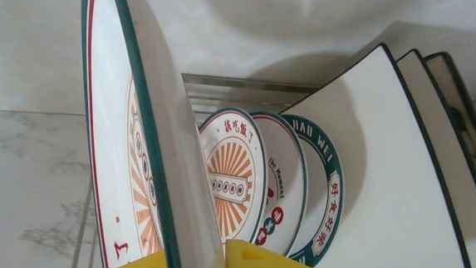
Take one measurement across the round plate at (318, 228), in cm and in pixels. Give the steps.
Physical size ≈ 13.2 cm
Opposite edges: (311, 122), (318, 261)
Size in pixels = √((318 − 311)² + (261 − 122)²) = 139 px
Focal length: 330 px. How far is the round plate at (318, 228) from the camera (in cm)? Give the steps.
Distance = focal length × physical size / size in pixels = 330 × 13.2 / 139 = 31.3 cm
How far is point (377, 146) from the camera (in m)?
0.297
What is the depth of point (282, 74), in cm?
39.1
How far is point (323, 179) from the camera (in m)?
0.315
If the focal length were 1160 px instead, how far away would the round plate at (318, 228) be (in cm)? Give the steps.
Distance = focal length × physical size / size in pixels = 1160 × 13.2 / 139 = 110.2 cm
